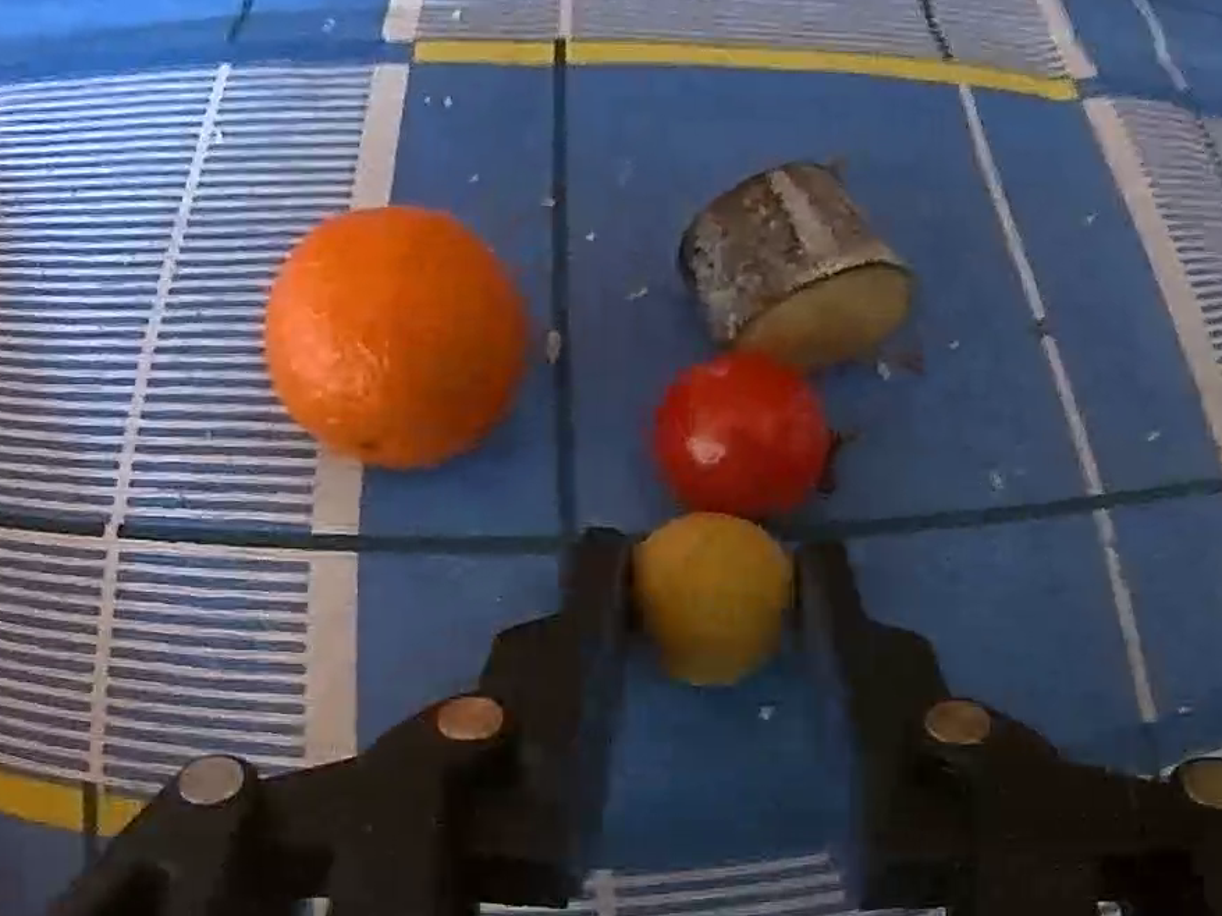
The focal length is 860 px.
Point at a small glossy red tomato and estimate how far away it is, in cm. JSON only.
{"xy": [741, 439], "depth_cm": 12.2}
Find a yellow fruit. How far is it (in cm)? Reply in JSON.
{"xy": [710, 577], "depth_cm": 10.7}
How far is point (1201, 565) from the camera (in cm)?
14.2
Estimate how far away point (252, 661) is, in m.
0.11
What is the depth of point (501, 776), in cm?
7.2
